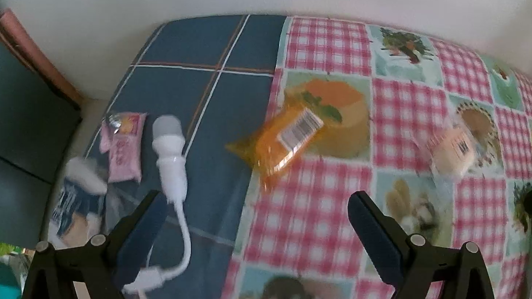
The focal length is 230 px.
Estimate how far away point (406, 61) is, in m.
0.258
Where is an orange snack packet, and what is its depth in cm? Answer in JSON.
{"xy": [270, 149], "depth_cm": 21.2}
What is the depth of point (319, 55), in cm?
29.0
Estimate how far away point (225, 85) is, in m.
0.312
